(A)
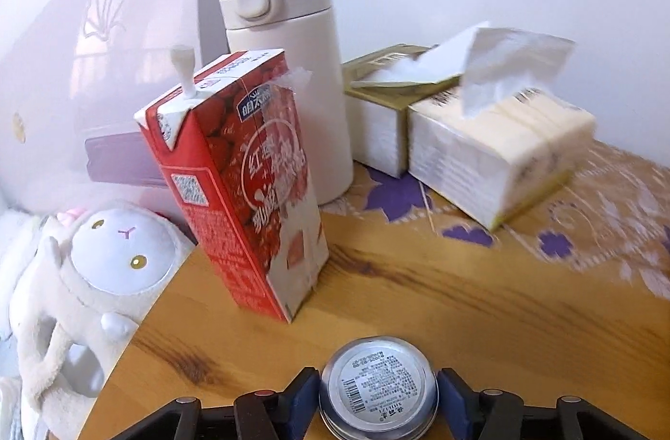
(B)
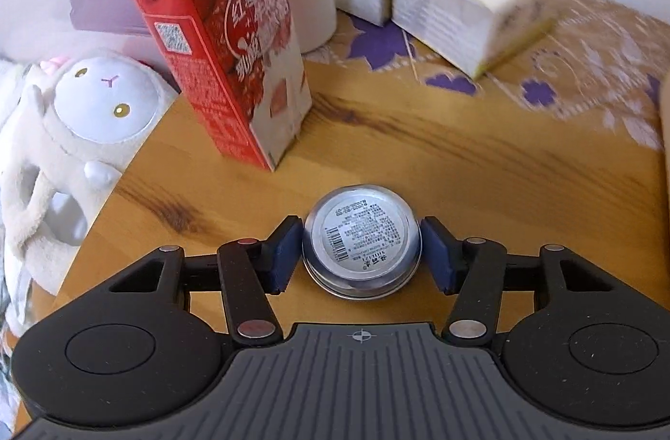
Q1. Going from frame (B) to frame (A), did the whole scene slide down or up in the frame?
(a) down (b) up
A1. a

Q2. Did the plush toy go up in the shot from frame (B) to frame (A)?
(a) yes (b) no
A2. b

